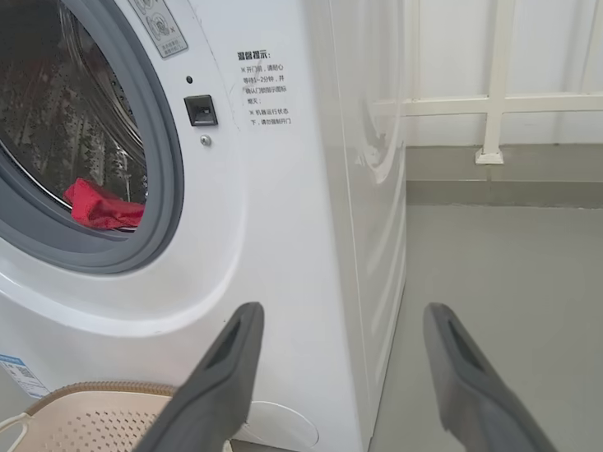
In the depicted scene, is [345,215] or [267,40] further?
[345,215]

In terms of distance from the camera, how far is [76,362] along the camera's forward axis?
52.9cm

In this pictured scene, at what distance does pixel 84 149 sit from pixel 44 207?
16.8 cm

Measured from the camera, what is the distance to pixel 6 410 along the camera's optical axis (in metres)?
0.662

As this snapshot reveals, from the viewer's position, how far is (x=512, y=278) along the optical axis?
2.407 feet

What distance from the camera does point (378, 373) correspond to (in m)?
0.512

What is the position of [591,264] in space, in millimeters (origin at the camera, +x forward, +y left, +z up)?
(729, -563, -74)

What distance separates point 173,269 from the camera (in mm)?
401

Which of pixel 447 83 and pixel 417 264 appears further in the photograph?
pixel 447 83

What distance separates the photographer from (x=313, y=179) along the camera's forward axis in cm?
27.7

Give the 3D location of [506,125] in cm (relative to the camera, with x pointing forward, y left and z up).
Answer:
(104.8, -55.0, 26.9)

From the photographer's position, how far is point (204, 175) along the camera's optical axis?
32.8cm

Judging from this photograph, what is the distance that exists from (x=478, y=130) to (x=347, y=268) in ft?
2.754

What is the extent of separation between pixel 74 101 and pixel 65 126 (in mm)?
46

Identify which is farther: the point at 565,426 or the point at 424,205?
the point at 424,205

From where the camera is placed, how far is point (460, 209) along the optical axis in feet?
3.220

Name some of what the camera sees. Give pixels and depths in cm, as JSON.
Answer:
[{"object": "white railing", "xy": [503, 102], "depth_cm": 91.3}, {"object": "grey gasket", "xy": [162, 196], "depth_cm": 35.0}]

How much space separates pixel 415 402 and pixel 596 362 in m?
0.276
